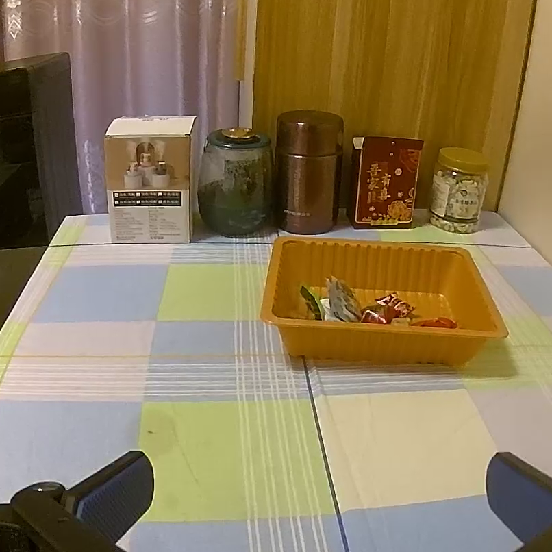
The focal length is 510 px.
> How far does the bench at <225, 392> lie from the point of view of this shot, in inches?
About 20.7 in
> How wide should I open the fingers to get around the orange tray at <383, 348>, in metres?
About 0.272 m
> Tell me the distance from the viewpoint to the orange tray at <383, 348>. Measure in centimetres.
About 56.0 cm
